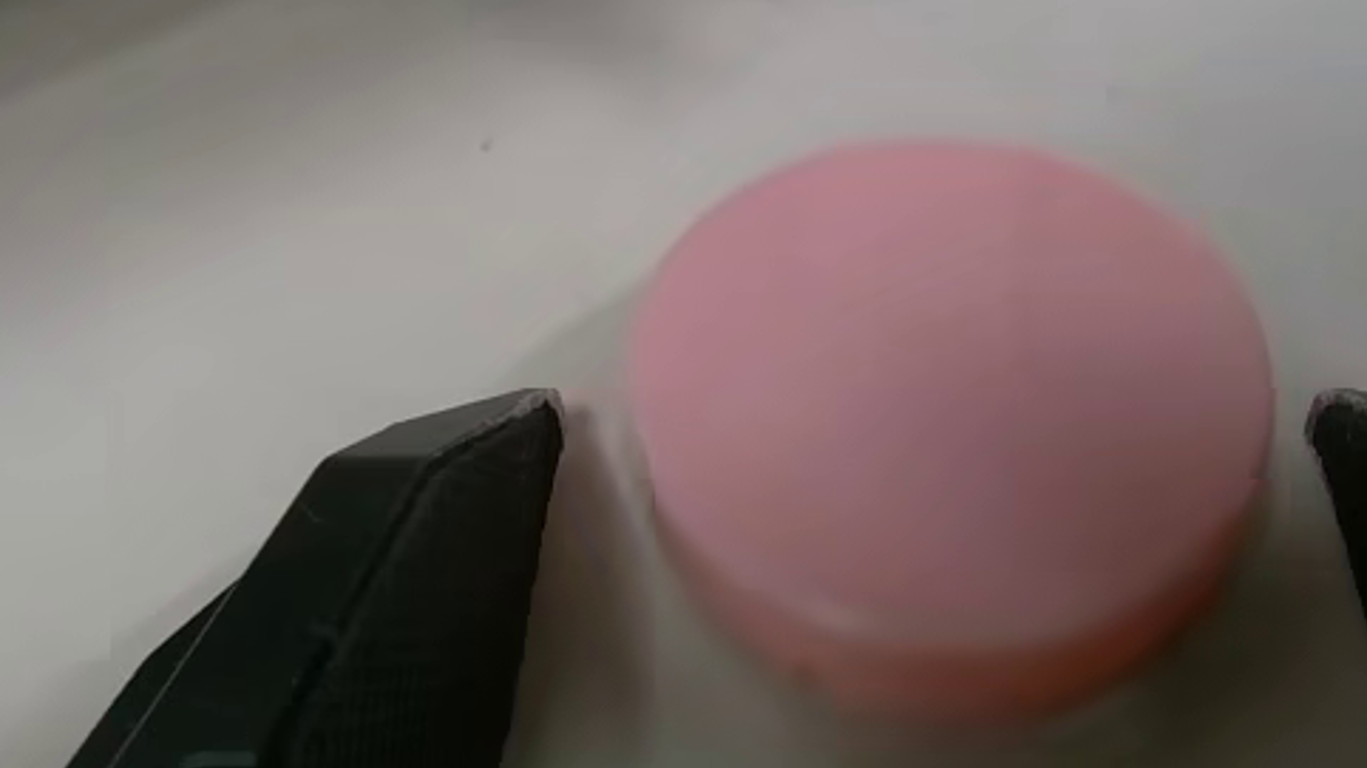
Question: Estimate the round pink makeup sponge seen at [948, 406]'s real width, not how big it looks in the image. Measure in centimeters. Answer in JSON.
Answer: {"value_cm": 4.9}

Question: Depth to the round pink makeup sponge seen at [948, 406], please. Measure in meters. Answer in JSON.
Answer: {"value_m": 0.084}

